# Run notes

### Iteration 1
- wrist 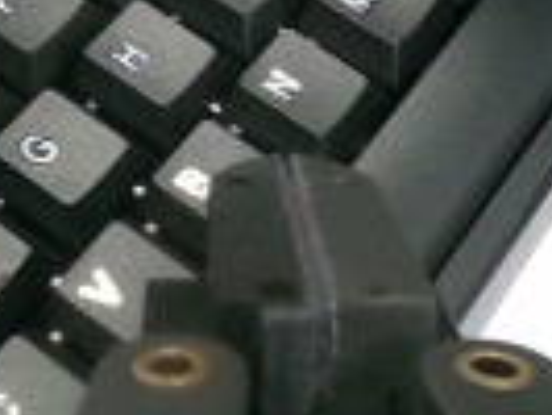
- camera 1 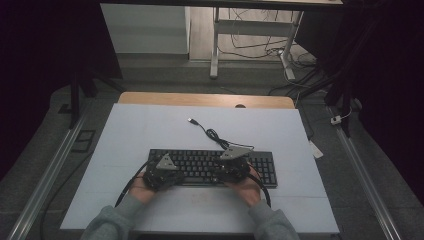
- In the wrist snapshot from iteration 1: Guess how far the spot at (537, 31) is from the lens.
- 136 millimeters
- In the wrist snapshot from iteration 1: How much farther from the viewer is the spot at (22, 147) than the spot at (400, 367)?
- 36 millimeters

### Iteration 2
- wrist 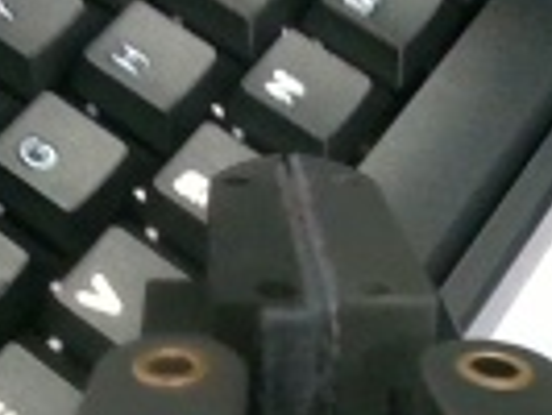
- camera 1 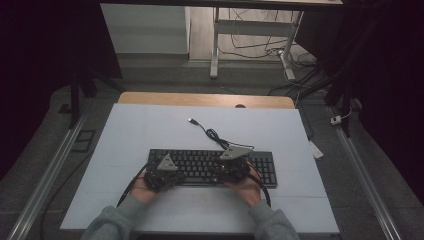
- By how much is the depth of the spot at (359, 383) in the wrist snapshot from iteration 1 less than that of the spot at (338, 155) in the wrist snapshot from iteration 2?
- 44 millimeters
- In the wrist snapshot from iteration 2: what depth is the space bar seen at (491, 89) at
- 128 millimeters
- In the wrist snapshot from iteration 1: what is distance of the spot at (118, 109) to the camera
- 121 millimeters
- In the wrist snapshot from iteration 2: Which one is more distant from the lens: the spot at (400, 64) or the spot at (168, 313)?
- the spot at (400, 64)
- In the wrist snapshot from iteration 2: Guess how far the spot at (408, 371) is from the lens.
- 77 millimeters
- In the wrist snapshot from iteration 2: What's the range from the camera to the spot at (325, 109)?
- 122 millimeters
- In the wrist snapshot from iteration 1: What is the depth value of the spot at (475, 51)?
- 133 millimeters
